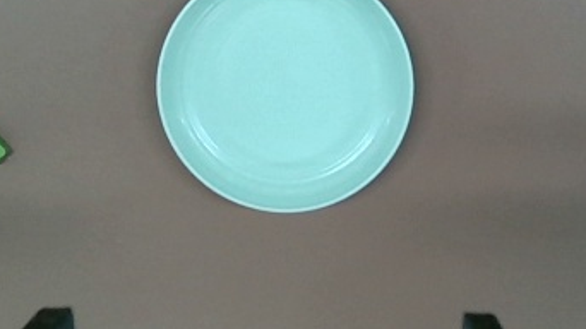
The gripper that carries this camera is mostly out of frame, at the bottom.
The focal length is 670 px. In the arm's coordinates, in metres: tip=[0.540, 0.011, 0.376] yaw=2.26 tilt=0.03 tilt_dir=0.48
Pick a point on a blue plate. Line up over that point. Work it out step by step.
Blue plate: at (285, 67)
Spot straight below the gripper: (302, 93)
Offset right in the image ≈ -0.013 m
Offset up in the image ≈ 0.021 m
Image right, in the arm's axes = (cos(yaw), sin(yaw)) = (cos(2.26), sin(2.26)) = (-0.636, 0.772)
Image up, in the arm's axes = (-sin(yaw), cos(yaw)) = (-0.772, -0.636)
Move = offset right * image right + offset up * image up = -0.013 * (-0.636, 0.772) + 0.021 * (-0.772, -0.636) = (-0.008, -0.023) m
Goal = tip + move = (0.540, 0.011) + (-0.008, -0.023) = (0.532, -0.012) m
Length of the move = sqrt((-0.008)^2 + (-0.023)^2) = 0.024 m
Lined up before the move (within 0.02 m)? 0.024 >= 0.02, so no
